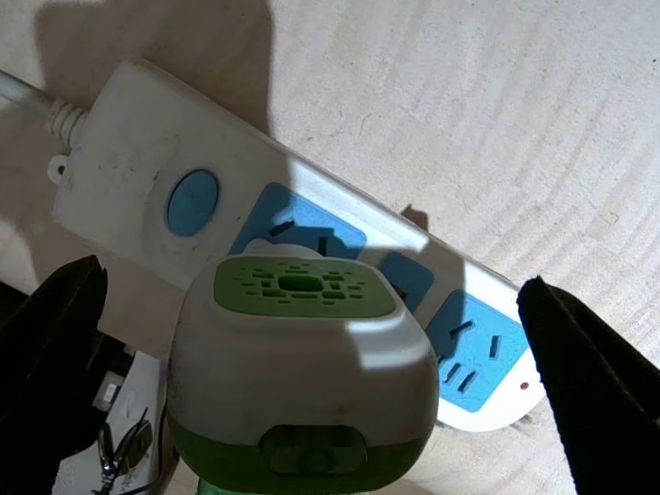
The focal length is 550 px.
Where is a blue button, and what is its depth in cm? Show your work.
Position in the image: (193, 203)
Endpoints: (176, 234), (208, 170)
Size in pixels = sqrt((208 - 176)^2 + (234 - 170)^2) = 72 px
Real size ≈ 2.1 cm
Distance from the camera = focal length * real size / size in pixels = 550 * 2.1 / 72 = 16.0 cm
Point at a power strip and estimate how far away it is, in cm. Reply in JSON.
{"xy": [121, 160], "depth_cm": 15.8}
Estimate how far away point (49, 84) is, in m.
0.177
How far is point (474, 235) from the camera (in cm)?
19.9
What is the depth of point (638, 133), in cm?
19.0
